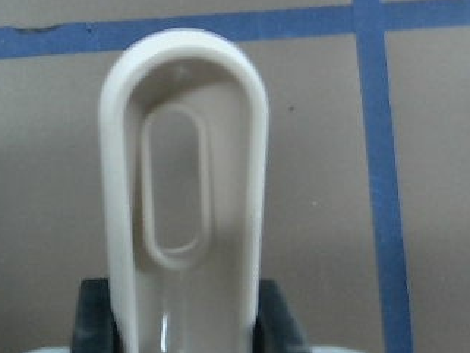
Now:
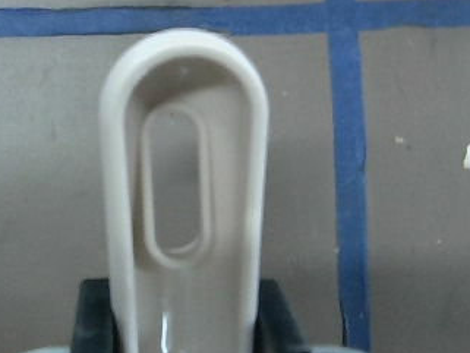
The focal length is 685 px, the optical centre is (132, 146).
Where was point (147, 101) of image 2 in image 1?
moved
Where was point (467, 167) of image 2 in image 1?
out of view
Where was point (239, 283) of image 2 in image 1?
moved
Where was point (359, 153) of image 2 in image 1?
out of view
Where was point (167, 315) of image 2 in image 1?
moved
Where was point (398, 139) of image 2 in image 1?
out of view
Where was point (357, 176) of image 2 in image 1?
out of view
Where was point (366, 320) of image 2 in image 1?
out of view
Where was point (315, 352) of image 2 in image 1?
on the gripper
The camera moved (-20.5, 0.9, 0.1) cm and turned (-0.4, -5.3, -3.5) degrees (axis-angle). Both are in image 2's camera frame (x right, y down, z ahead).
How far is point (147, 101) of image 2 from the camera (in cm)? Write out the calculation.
Match in image 1: it moved, so can't triangulate
Depth ≈ 14.4 cm
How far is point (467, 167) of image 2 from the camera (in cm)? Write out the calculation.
Match in image 1: out of view, so can't triangulate
Depth ≈ 22.5 cm
